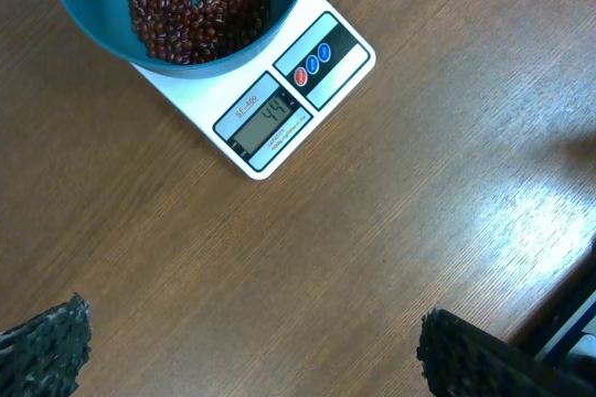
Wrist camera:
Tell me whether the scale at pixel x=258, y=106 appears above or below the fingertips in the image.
Above
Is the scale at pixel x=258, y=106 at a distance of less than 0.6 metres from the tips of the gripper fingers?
Yes
